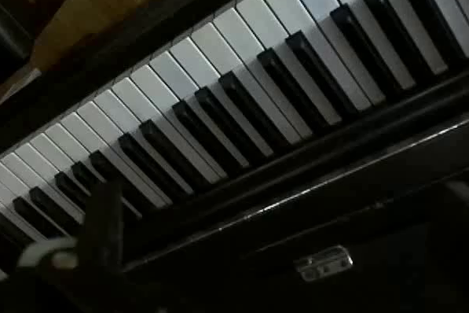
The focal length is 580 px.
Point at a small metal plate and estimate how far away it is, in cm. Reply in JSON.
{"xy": [330, 263], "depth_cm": 55.0}
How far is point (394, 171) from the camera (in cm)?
48.3
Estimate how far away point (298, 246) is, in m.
0.546
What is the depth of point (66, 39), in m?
1.345
